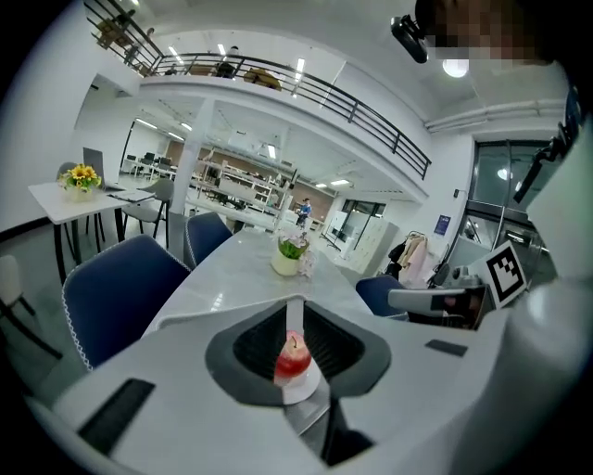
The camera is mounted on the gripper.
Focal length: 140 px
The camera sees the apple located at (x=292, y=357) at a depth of 0.17 meters.
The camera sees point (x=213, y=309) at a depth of 0.28 meters.
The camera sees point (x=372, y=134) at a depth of 2.51 meters.
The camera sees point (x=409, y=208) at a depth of 3.45 meters.
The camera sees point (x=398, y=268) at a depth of 2.86 meters.
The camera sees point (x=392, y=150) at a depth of 2.66 meters.
